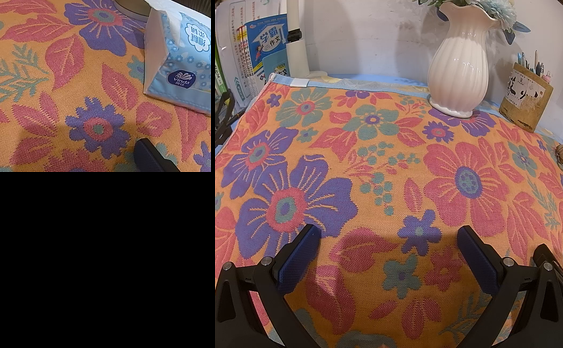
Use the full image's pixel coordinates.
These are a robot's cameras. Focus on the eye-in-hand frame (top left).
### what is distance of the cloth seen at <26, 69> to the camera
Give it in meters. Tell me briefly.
Along the camera's viewing axis, the cloth seen at <26, 69> is 0.140 m out.

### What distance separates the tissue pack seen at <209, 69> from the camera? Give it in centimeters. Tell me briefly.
Looking through the camera, the tissue pack seen at <209, 69> is about 11.2 cm away.

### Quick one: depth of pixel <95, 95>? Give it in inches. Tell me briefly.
The range from the camera to pixel <95, 95> is 5.5 in.

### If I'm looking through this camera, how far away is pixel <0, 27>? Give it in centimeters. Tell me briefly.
From where the picture was taken, pixel <0, 27> is about 16.7 cm away.

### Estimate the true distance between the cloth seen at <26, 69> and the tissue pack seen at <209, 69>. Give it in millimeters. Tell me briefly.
Straight-line distance, the cloth seen at <26, 69> to the tissue pack seen at <209, 69>: 144 mm.

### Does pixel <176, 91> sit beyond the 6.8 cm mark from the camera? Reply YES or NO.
YES

